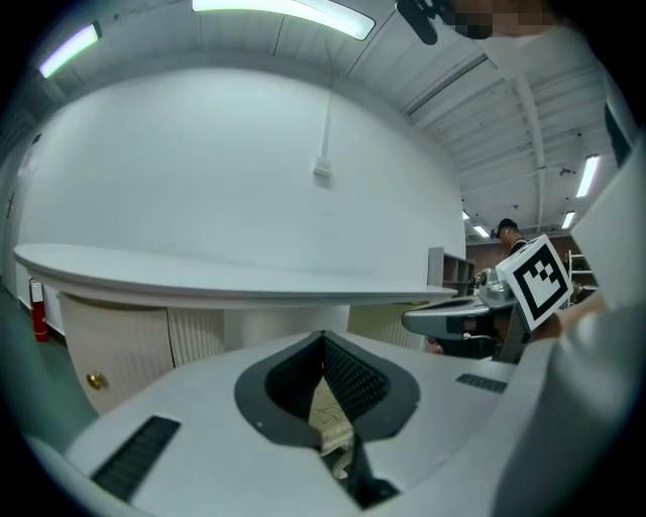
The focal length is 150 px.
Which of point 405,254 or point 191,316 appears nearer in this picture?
point 191,316

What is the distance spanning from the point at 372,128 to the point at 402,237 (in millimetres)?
925

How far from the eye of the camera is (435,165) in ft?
4.574

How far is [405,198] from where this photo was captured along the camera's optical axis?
42.28 inches

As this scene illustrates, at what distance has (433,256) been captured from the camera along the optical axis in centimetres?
116.3

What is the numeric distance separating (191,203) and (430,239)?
1.705 m

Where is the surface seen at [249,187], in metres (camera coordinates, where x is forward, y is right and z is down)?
(0.641, -0.339, -0.334)

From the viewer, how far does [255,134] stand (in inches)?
25.62

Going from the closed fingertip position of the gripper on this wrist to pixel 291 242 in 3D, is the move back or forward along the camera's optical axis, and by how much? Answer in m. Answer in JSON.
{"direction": "forward", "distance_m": 0.599}

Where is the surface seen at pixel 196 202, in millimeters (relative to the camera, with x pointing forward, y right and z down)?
(545, -561, -249)

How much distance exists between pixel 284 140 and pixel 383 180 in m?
0.706

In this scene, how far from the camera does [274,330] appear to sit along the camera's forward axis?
2.170 feet

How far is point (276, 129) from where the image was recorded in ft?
2.277

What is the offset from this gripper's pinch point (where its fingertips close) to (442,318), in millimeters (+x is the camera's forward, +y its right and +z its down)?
(16, 115, 8)

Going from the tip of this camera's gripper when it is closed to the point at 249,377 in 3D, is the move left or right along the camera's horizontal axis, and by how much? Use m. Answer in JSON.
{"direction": "left", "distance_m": 0.040}

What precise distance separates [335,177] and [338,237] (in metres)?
0.362

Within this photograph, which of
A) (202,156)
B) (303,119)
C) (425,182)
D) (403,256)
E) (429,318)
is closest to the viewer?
(429,318)

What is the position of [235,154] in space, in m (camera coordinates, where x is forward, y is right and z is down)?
(0.613, -0.428, -0.513)

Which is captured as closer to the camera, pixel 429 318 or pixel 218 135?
pixel 429 318

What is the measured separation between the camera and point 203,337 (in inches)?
8.42

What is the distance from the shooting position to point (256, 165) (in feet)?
2.149

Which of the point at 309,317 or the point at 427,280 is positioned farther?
the point at 427,280

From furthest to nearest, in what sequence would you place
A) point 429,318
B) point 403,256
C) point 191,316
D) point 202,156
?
point 403,256, point 202,156, point 191,316, point 429,318

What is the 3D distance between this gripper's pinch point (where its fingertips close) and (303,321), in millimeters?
673

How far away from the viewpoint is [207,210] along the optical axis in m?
0.566

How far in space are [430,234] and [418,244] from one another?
0.251m

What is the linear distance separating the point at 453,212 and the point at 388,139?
1229mm
